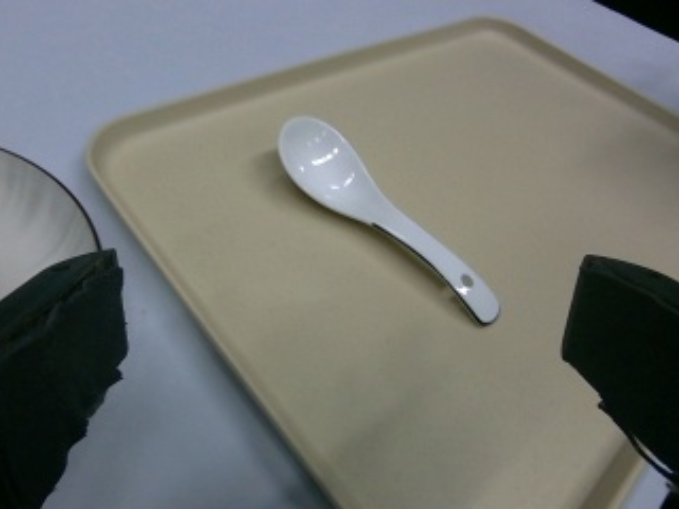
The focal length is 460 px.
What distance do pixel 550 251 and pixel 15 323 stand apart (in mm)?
249

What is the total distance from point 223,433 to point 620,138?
1.109ft

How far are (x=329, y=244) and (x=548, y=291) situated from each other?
110mm

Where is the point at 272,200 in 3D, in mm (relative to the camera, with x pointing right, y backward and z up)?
(-34, -231, 27)

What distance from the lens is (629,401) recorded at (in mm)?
80

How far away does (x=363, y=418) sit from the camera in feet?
0.56

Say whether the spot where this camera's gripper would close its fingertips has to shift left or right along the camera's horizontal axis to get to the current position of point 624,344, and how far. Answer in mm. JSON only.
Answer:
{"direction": "right", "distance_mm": 47}

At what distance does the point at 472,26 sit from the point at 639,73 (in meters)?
0.16

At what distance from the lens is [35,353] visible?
0.06 m

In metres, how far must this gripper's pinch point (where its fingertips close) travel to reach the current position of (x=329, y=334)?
0.08

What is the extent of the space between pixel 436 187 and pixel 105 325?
0.716 ft

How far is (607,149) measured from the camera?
0.33 metres

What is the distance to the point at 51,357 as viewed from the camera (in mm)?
63

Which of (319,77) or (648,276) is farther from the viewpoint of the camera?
(319,77)

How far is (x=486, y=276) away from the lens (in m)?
0.23

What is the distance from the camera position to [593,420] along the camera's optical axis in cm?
19.4

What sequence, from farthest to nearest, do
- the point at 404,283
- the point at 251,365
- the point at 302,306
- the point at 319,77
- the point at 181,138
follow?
the point at 319,77
the point at 181,138
the point at 404,283
the point at 302,306
the point at 251,365

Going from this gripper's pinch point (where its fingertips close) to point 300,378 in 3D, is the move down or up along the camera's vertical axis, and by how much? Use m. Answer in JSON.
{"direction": "down", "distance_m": 0.040}

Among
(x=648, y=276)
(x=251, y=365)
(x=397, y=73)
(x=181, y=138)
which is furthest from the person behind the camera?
(x=397, y=73)

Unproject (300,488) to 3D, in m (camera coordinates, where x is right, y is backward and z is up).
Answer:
(-0.013, -0.153, -0.078)

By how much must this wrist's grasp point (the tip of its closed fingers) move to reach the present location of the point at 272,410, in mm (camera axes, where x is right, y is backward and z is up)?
(-24, -45, -47)

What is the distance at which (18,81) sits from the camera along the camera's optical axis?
24.9 cm

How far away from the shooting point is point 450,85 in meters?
0.34

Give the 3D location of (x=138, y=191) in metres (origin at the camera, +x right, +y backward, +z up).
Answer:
(-0.097, -0.216, 0.030)

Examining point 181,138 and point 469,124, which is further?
point 469,124

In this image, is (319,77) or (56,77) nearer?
(56,77)

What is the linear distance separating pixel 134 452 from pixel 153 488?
0.01 metres
